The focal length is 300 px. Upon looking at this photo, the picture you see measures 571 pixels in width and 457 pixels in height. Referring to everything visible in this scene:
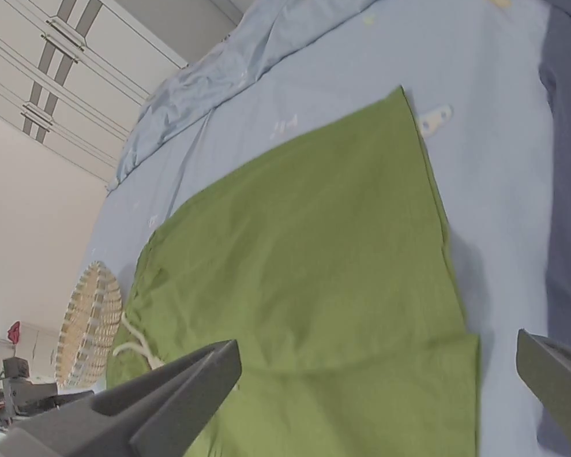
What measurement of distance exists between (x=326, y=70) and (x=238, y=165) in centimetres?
20.0

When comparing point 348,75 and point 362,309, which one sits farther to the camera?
point 348,75

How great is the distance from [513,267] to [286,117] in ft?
1.196

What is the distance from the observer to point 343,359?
19.5cm

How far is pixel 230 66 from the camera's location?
2.097ft

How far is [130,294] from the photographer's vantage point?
0.541 m

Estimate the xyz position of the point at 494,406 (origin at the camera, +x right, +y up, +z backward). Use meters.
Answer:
(0.113, -0.109, -0.132)

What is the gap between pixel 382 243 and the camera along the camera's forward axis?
0.724ft

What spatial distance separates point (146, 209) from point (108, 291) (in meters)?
0.251

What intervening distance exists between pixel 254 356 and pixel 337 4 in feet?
1.825

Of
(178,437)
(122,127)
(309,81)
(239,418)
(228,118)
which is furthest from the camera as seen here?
(122,127)

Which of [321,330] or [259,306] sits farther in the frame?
[259,306]

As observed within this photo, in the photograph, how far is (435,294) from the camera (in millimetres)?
162

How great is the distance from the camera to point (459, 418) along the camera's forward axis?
140 millimetres

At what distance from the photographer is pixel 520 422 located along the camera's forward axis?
118 millimetres

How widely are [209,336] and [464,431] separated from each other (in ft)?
0.737

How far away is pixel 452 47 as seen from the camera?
0.253 metres

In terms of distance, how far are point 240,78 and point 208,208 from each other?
0.346 m

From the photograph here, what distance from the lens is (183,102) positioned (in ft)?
2.615

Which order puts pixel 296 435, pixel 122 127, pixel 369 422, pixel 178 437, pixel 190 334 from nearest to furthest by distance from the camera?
pixel 178 437, pixel 369 422, pixel 296 435, pixel 190 334, pixel 122 127

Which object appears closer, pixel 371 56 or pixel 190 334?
pixel 190 334

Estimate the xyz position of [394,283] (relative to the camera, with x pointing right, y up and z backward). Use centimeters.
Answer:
(7.0, -3.7, -18.6)

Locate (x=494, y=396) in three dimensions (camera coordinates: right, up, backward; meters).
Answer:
(0.114, -0.103, -0.134)
